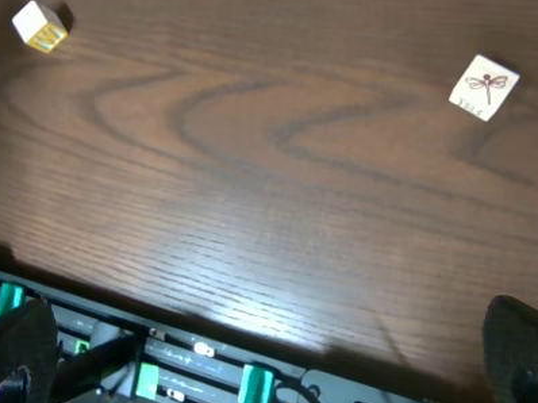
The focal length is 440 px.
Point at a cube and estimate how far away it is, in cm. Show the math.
Pixel: (38, 23)
Opposite edges: (24, 42), (54, 12)
Size in the image = √((54 − 24)² + (42 − 12)²) = 42 px
Real size ≈ 4.0 cm
Distance = focal length × real size / size in the image = 440 × 4.0 / 42 = 41.9 cm
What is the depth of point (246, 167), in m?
0.359
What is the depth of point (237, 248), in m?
0.354
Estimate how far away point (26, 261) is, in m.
0.412
